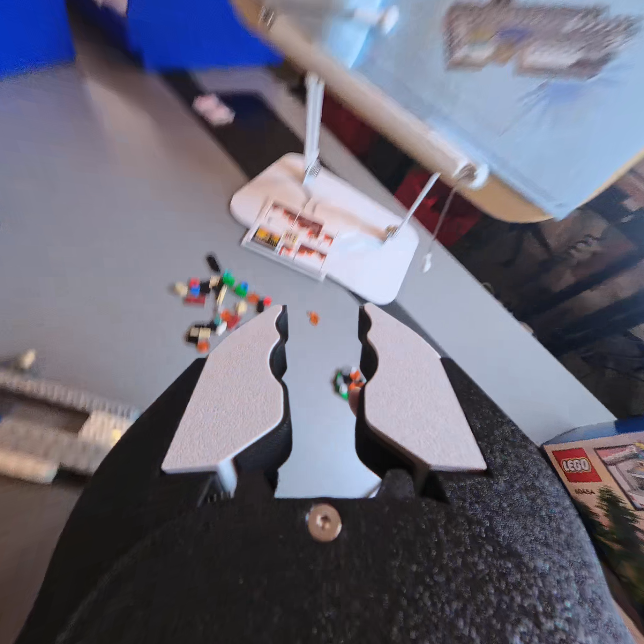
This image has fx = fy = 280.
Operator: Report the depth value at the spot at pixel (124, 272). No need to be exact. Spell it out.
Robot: Twenty-five centimetres.
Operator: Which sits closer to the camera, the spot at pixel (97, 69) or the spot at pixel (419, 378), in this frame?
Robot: The spot at pixel (419, 378).
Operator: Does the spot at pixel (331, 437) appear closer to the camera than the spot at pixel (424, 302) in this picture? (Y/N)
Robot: Y.
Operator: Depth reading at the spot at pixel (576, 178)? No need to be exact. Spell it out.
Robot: Eighteen centimetres.
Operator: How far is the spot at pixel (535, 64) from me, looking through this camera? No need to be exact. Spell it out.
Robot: Seventeen centimetres.
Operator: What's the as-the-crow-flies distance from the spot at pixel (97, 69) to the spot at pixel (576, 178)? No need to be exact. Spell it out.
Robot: Fifty-four centimetres.
